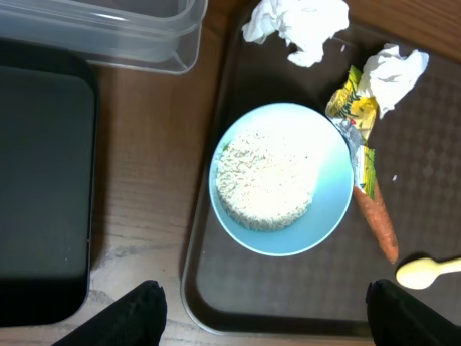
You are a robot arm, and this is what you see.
Prompt: To nudge the yellow spoon seen at [416, 275] with the gripper, which way should the gripper head, right or left, from the camera's view?
Response: right

Prompt: Judging by the camera image, is 'the gripper is not to the left of the carrot seen at [372, 206]' false or true?
Response: false

Prompt: Which side of the photo is the yellow spoon seen at [416, 275] not on, right or left?
Response: left

